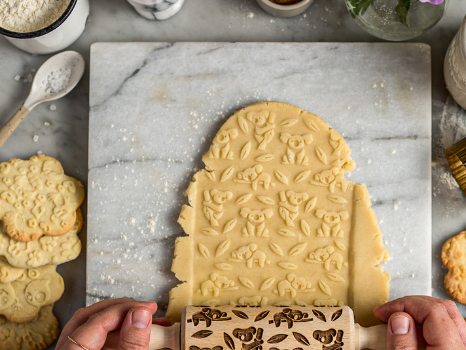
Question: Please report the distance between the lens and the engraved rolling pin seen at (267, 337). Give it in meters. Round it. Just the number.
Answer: 0.47

